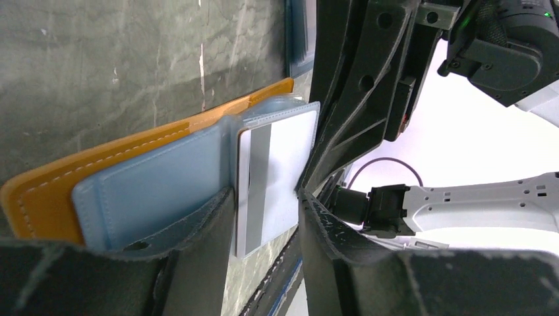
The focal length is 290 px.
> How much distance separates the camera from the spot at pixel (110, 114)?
10 centimetres.
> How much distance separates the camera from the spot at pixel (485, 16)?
19 centimetres.
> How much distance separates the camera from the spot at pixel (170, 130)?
12 centimetres.
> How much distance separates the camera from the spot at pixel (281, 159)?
16 centimetres.
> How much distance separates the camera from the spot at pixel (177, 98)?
13 centimetres.
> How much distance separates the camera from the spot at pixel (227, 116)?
14 centimetres.
